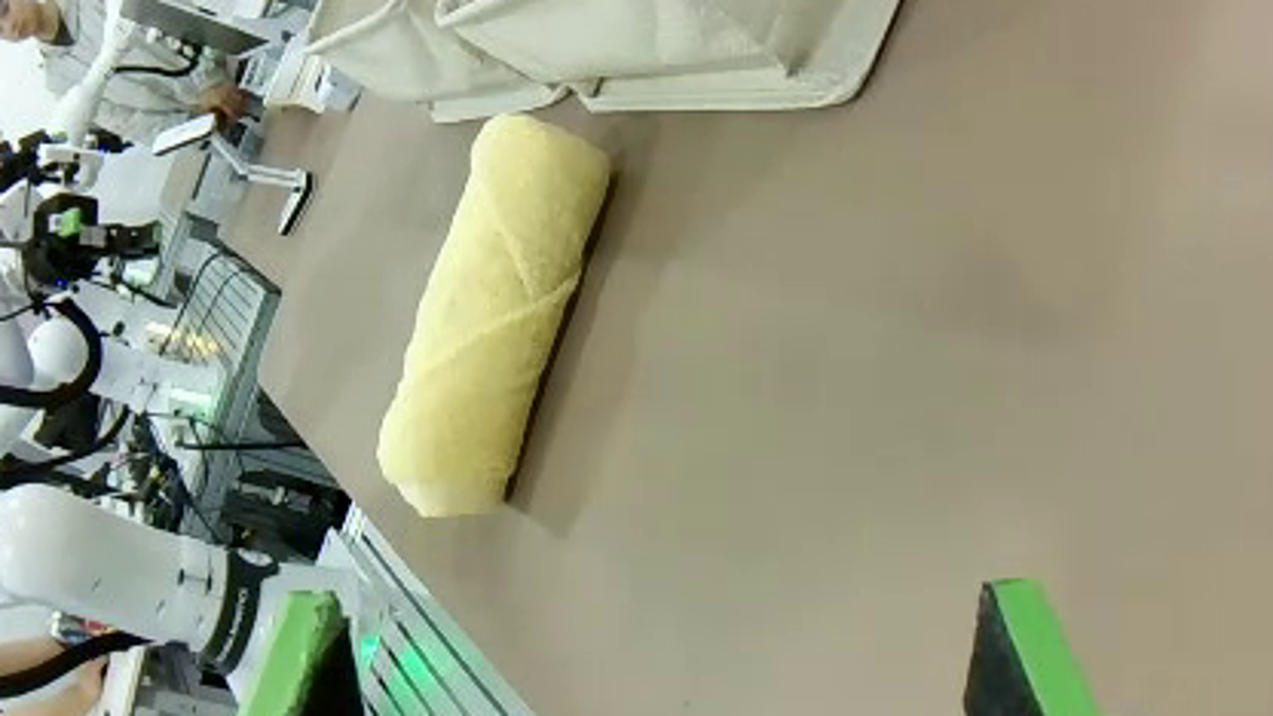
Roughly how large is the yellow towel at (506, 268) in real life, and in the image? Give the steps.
Physical size ≈ 22.1 cm
Edge pixels: (423, 515), (553, 129)
Size in pixels = √((553 - 423)² + (515 - 129)²) = 407 px
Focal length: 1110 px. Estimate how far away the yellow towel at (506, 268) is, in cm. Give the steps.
Distance = focal length · physical size / size in pixels = 1110 · 22.1 / 407 = 60.3 cm
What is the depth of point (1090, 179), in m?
0.362
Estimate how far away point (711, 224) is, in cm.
53.8
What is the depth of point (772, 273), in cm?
48.6
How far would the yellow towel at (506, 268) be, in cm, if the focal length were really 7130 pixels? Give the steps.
Distance = focal length · physical size / size in pixels = 7130 · 22.1 / 407 = 387.2 cm
